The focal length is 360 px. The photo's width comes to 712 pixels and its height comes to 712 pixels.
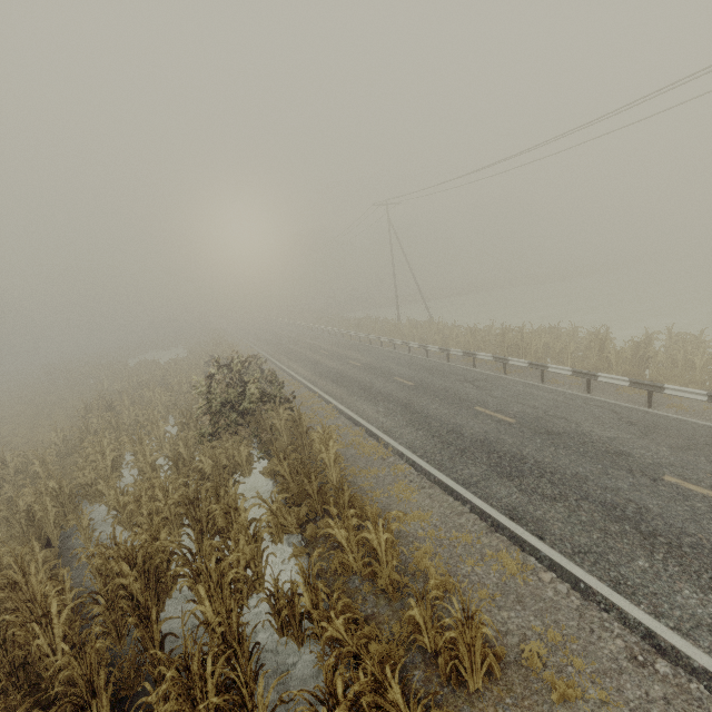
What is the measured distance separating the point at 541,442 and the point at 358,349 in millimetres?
17963

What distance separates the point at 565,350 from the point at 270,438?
13674 millimetres

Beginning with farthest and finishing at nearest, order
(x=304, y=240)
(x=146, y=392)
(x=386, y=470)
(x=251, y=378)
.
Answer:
1. (x=304, y=240)
2. (x=146, y=392)
3. (x=251, y=378)
4. (x=386, y=470)

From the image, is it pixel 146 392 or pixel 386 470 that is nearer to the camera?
pixel 386 470

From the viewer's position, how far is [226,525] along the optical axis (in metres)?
7.56

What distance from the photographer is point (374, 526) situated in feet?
21.1

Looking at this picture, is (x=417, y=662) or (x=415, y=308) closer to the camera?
(x=417, y=662)

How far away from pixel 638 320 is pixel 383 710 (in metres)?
31.1

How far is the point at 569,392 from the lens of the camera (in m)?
13.5

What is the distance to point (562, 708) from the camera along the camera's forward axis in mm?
4461

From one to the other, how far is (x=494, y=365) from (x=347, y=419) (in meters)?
9.01

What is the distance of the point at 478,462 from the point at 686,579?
4.54 metres

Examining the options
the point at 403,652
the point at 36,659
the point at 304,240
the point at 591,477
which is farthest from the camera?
the point at 304,240

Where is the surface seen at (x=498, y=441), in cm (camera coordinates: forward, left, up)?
(1055, -424, -252)

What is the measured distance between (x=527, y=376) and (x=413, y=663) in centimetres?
1364

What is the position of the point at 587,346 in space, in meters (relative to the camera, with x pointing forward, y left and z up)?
(17.38, -11.32, 0.46)

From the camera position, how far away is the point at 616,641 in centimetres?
509

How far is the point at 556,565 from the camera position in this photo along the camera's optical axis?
632 cm
